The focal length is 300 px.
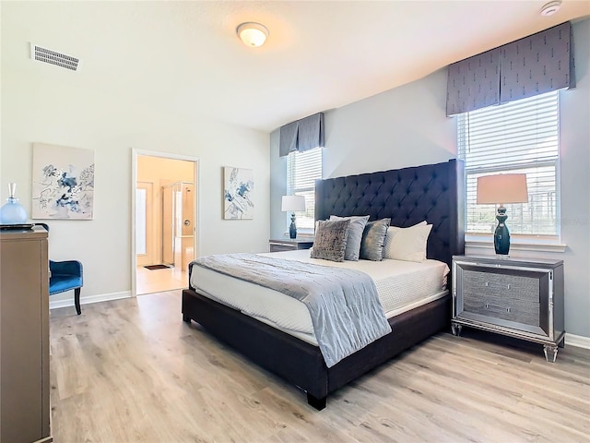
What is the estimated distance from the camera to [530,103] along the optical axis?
8.79ft

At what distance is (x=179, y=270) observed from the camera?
20.4 feet

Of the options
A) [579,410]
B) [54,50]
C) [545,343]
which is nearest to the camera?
[579,410]

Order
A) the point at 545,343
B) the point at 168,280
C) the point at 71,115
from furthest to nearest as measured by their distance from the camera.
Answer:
the point at 168,280, the point at 71,115, the point at 545,343

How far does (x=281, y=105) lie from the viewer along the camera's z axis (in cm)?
418

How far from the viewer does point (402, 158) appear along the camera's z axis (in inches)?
141

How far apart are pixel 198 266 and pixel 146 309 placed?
113cm

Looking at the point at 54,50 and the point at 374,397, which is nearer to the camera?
the point at 374,397

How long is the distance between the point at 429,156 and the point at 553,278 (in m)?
1.67

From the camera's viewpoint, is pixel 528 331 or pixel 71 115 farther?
pixel 71 115

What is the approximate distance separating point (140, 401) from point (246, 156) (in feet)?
13.5

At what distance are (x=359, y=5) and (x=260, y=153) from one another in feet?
11.3

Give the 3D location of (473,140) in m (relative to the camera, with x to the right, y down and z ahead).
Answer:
(1.81, -0.82, 3.03)

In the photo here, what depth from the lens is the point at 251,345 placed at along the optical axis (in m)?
2.12

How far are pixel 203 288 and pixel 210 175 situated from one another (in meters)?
2.50

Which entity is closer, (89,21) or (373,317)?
(373,317)

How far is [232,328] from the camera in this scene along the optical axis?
2.31 m

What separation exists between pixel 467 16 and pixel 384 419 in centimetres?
283

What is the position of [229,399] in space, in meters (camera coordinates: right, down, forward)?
(-0.39, 1.05, 1.77)

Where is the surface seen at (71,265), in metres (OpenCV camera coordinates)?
(-2.54, 0.50, 3.41)

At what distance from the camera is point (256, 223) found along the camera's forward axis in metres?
5.40

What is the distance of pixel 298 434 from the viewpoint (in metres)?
1.48

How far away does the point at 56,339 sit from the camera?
8.61 feet
